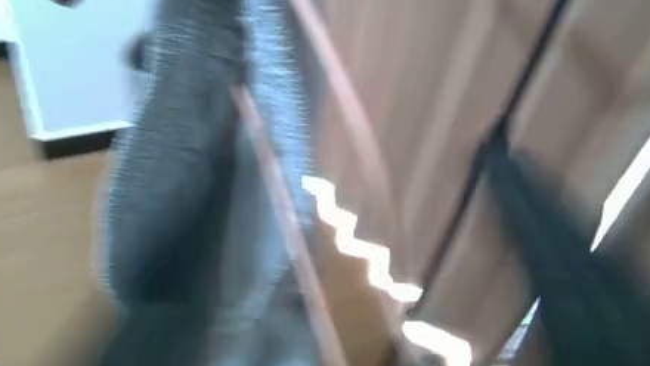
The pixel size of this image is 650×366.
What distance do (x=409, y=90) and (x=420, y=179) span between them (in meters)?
0.226

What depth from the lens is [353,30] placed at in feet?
3.848

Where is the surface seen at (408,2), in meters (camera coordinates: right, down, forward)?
(0.179, -0.387, 1.007)

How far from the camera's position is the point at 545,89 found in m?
0.818

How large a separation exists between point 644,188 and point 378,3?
660 millimetres

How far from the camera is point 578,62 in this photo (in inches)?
29.79

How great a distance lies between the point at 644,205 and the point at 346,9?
773mm

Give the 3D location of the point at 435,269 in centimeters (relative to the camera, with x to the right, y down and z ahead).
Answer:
(28.6, 22.3, 123.9)

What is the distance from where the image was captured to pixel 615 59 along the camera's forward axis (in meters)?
0.706

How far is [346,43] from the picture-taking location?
1.220 meters

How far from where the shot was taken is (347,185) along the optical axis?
4.804ft

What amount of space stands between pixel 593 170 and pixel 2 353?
1.432m

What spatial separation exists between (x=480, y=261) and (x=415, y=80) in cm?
43.7

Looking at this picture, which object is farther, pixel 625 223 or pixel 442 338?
pixel 442 338

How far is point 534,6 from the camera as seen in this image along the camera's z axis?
2.614ft

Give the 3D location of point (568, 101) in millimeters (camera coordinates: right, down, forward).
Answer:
(409, -138, 791)

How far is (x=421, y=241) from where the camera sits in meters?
1.267

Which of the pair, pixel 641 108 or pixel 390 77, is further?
pixel 390 77

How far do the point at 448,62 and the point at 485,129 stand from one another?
0.158m

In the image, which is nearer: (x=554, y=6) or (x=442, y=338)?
(x=554, y=6)

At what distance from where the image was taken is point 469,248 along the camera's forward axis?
1096mm
